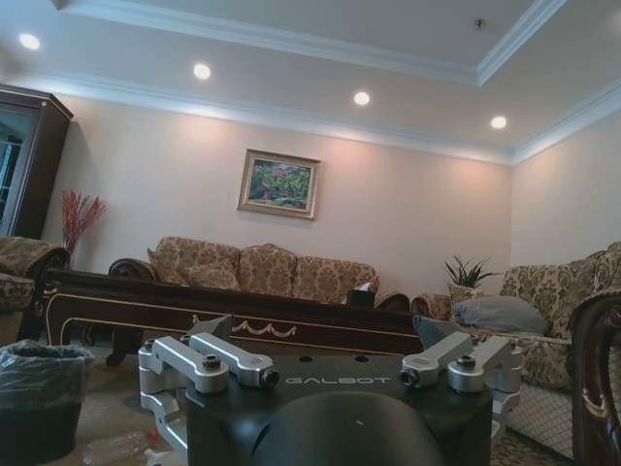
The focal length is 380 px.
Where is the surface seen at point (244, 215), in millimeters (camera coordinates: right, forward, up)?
(-603, 3695, 202)

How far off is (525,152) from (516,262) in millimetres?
1168

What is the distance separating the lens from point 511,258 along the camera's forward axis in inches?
154.65

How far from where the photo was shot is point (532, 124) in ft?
11.966

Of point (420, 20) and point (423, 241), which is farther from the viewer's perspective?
point (423, 241)

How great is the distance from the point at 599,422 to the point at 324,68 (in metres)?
2.900

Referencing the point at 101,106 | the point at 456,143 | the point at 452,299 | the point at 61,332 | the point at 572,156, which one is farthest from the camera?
the point at 456,143

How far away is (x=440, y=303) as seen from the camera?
2509mm

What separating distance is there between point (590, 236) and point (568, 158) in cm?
79.3

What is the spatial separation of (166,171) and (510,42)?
3.097 m

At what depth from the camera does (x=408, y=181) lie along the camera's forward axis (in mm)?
3964

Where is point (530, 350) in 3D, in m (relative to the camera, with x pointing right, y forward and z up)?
(0.901, 1.509, -0.463)

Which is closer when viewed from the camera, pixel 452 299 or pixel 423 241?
pixel 452 299

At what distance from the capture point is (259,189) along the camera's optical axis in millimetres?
3753

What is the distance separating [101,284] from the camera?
1.552 metres

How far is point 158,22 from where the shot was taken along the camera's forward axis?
9.429ft

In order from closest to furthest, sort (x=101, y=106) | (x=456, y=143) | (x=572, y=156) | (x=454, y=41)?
(x=454, y=41)
(x=572, y=156)
(x=101, y=106)
(x=456, y=143)

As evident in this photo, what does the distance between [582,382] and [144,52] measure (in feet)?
12.102

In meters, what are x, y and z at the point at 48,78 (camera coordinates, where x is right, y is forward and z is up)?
(-2.535, 3.685, 1.550)

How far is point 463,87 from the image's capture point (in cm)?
319.8

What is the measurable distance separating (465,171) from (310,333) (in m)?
3.182

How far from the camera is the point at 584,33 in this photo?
8.148 ft

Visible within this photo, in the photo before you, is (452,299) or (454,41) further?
(454,41)
